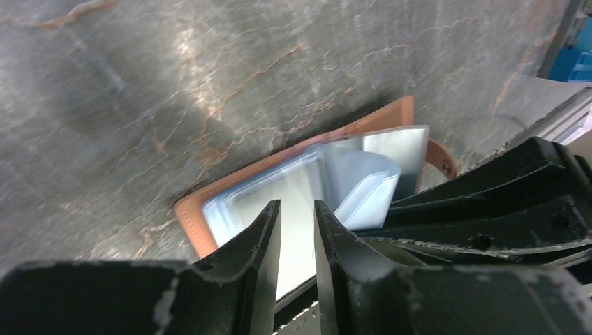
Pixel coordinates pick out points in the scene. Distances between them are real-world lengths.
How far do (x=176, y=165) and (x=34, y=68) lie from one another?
0.058 meters

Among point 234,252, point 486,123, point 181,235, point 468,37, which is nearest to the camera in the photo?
point 234,252

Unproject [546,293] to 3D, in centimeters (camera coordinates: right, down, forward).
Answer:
(2.6, 1.3, 3.1)

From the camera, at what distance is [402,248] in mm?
170

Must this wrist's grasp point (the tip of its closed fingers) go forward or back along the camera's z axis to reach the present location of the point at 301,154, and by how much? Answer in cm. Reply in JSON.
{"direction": "forward", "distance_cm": 1.9}

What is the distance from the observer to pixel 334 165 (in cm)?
17.2

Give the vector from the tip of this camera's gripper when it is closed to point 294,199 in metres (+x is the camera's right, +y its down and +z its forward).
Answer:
(-0.002, -0.001, 0.028)

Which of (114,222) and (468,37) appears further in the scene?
(468,37)

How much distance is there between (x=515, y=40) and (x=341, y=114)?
20.8cm

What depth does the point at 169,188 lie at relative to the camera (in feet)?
0.450

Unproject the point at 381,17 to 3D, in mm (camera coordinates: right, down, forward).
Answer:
(45, -84, 166)

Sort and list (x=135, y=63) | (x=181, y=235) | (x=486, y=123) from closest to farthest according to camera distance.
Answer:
(x=135, y=63), (x=181, y=235), (x=486, y=123)

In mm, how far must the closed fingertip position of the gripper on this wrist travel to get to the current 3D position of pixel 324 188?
37

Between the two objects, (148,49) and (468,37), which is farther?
(468,37)

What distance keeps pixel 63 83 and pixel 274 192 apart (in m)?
0.103

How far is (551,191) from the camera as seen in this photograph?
0.484 ft

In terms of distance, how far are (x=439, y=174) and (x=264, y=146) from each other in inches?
8.09

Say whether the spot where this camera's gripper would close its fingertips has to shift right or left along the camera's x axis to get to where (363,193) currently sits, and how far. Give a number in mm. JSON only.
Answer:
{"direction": "right", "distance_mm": 36}

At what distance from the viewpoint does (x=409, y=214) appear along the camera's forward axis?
0.585 ft

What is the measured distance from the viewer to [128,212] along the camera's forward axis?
0.429 ft

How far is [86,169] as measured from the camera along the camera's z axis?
11.4 centimetres

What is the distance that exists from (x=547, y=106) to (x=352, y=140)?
1.278ft

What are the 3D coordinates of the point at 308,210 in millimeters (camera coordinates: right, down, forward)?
(5, 26, 188)

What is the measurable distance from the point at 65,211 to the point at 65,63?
56 millimetres

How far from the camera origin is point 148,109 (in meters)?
0.118

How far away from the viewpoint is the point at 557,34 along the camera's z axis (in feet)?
1.030
